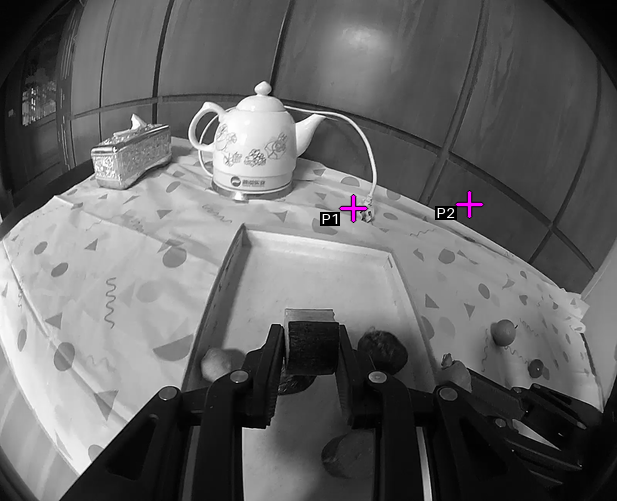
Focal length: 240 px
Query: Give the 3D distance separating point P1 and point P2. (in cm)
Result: 28
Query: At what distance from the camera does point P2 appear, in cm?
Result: 42
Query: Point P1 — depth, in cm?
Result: 41
